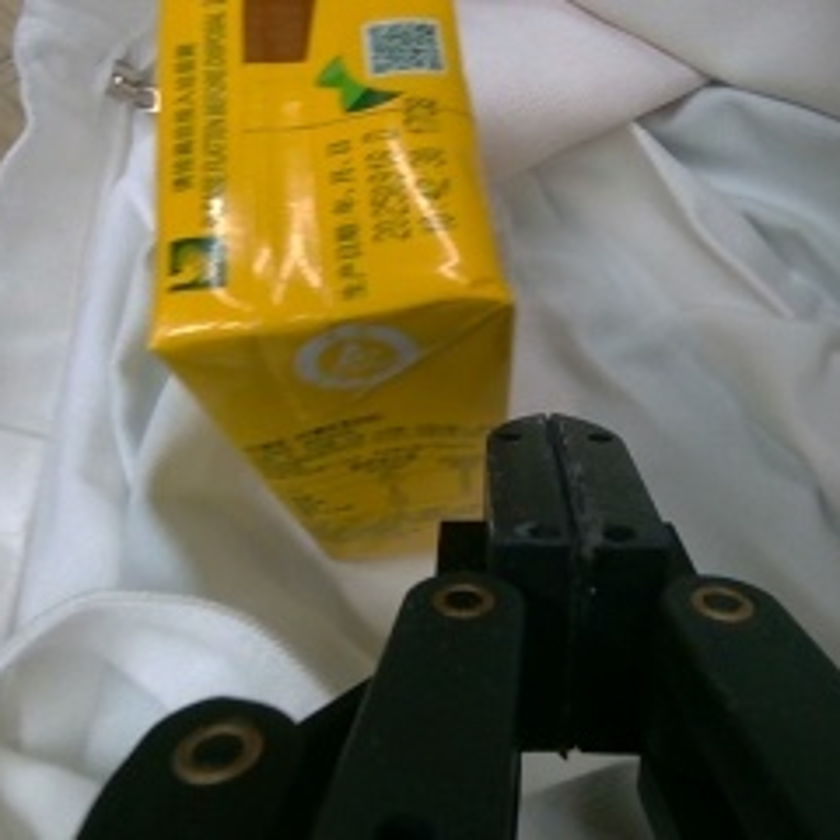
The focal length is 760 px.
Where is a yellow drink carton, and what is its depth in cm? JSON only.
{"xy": [334, 309], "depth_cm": 8.6}
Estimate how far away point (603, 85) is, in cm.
18.5
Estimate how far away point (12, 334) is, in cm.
18.6
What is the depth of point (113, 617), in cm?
12.8
